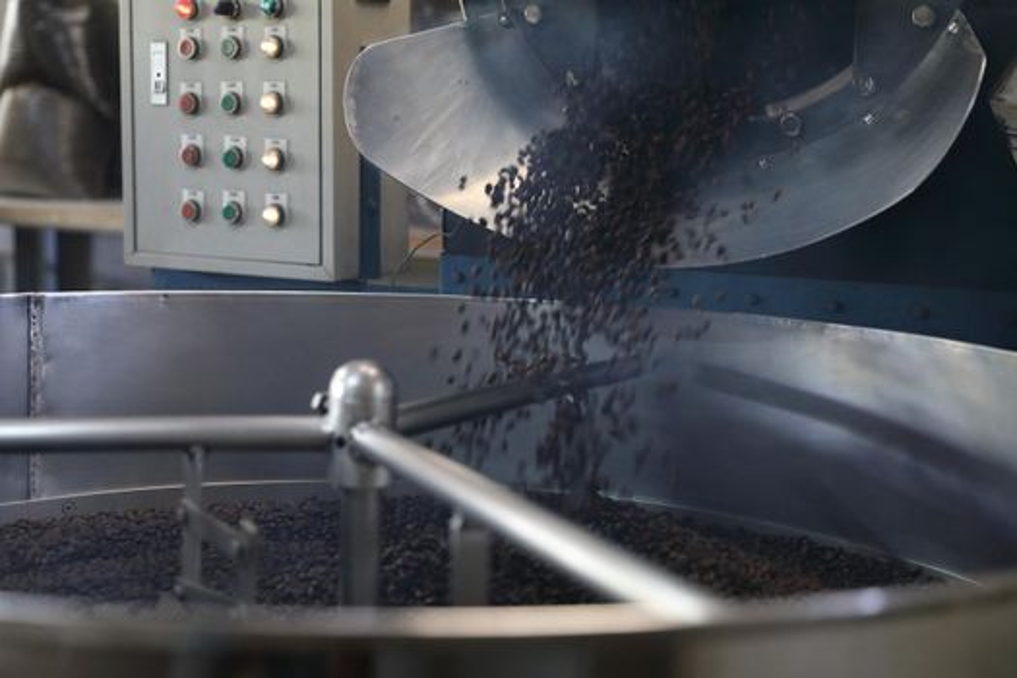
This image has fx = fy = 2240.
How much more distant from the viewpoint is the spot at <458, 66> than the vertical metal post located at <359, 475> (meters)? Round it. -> roughly 0.7 m
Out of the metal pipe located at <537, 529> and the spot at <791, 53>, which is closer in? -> the metal pipe located at <537, 529>
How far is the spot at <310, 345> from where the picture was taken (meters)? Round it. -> roughly 2.6 m
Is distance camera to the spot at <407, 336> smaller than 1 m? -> no
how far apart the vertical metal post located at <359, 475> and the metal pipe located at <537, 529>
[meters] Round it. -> roughly 0.4 m
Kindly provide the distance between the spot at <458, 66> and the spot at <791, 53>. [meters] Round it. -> roughly 0.4 m
